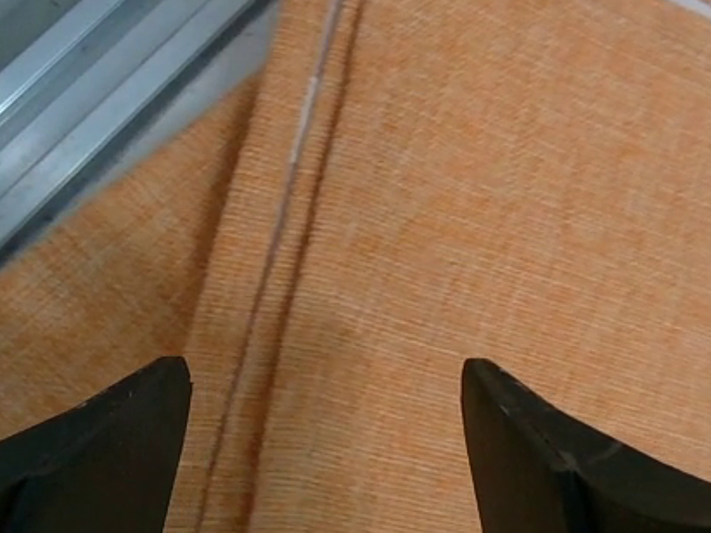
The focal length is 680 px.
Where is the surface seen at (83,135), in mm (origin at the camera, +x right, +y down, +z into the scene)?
(-79, -38, 197)

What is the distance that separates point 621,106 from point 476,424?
0.128 meters

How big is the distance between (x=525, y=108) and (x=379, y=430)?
0.104m

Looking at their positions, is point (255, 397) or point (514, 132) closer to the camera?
point (255, 397)

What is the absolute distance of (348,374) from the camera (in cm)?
17.8

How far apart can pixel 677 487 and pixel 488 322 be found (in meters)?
0.118

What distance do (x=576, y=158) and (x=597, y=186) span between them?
11 mm

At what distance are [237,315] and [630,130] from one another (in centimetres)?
13.3

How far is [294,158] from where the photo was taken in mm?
183

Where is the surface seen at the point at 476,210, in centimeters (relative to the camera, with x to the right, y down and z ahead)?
(3.5, -1.6, 19.6)

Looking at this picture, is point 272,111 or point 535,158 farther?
point 535,158

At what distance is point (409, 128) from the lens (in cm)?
19.3

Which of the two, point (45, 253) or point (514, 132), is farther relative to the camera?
point (514, 132)

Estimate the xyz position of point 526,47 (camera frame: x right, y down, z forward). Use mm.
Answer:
(52, -66, 206)

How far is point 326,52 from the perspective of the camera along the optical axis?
0.188 metres

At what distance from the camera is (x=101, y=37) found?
0.203 metres

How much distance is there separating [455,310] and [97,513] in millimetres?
118

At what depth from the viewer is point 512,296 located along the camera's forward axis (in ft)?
0.640

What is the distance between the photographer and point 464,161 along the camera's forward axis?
197 millimetres

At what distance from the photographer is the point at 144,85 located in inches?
8.01

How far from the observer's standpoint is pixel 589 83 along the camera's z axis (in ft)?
0.687
